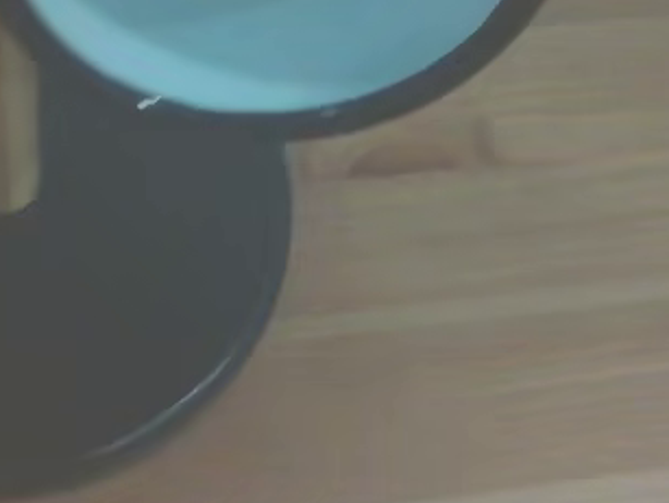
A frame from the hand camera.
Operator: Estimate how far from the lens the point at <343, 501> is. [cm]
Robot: 33.9
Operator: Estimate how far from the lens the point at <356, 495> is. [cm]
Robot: 34.0
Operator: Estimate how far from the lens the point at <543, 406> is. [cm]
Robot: 36.1
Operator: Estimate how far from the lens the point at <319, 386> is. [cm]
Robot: 35.1
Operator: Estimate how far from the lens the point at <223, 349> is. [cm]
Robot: 33.9
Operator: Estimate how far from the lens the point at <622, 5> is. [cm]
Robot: 42.7
